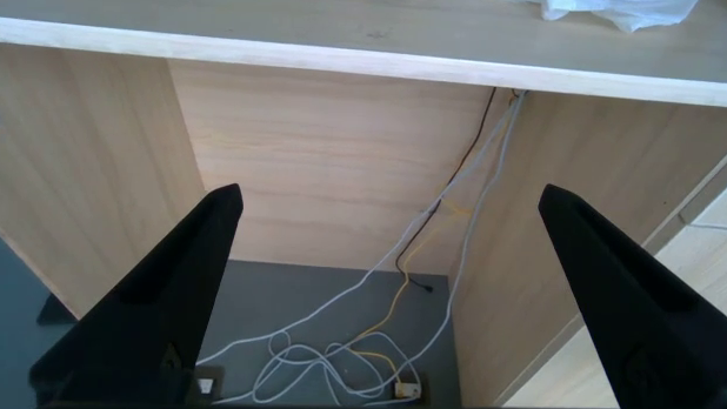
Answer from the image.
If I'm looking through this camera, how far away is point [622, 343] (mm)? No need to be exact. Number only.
90
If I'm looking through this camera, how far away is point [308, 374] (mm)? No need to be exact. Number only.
1036
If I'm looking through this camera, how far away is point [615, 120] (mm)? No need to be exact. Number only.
513
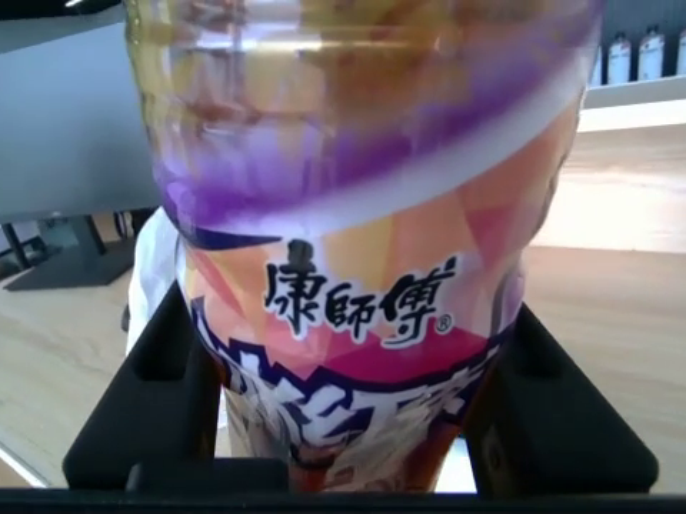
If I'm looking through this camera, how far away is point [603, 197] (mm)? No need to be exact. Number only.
545
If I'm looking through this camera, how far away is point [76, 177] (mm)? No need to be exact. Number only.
760
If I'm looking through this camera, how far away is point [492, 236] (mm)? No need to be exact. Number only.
68
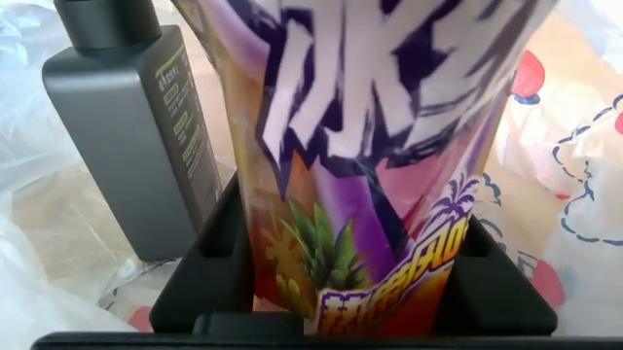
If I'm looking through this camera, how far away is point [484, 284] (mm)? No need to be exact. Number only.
73
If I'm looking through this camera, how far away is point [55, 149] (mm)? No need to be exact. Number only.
152
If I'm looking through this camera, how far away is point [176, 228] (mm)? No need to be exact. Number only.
157
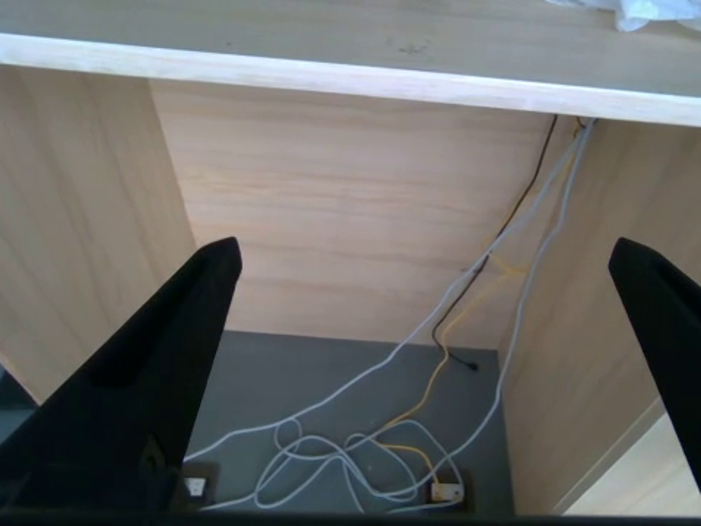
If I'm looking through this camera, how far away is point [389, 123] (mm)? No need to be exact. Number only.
818
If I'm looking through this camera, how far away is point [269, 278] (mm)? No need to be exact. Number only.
1123
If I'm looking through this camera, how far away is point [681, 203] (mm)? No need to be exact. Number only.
517
